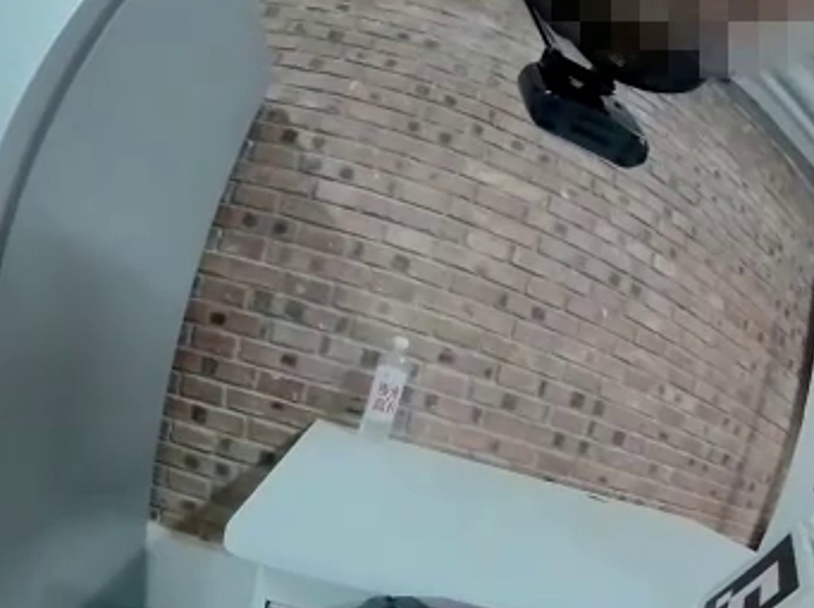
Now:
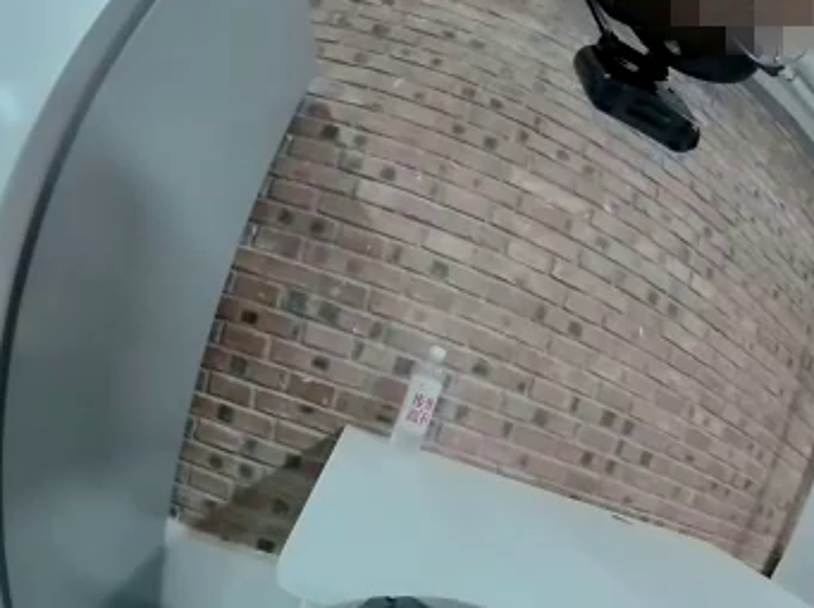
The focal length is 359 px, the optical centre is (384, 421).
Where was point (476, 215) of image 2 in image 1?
[434, 209]
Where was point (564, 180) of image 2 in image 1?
[520, 169]
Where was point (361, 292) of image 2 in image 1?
[325, 288]
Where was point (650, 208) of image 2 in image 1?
[608, 193]
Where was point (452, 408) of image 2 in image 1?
[421, 397]
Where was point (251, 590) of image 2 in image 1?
[234, 589]
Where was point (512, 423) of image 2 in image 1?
[480, 409]
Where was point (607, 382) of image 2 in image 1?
[574, 364]
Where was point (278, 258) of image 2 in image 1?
[242, 260]
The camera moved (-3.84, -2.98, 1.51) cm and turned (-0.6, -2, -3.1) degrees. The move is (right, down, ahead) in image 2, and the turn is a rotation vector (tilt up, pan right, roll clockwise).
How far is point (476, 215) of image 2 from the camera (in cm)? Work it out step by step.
Same point in image 1: (434, 209)
Lens distortion: too large to triangulate
Depth by eye: about 74.2 cm
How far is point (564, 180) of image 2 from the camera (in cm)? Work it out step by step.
Same point in image 1: (520, 169)
Lens distortion: too large to triangulate
Depth by eye: about 73.2 cm
